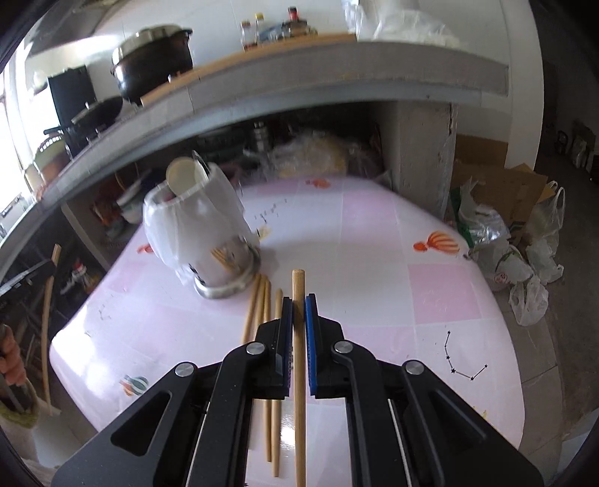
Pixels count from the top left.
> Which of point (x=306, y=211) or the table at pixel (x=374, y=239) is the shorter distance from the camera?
table at pixel (x=374, y=239)
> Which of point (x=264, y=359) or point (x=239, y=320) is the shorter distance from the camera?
point (x=264, y=359)
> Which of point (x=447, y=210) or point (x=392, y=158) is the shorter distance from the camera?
point (x=392, y=158)
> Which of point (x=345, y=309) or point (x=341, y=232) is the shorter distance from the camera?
point (x=345, y=309)
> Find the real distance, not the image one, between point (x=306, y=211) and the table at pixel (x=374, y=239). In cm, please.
15.0
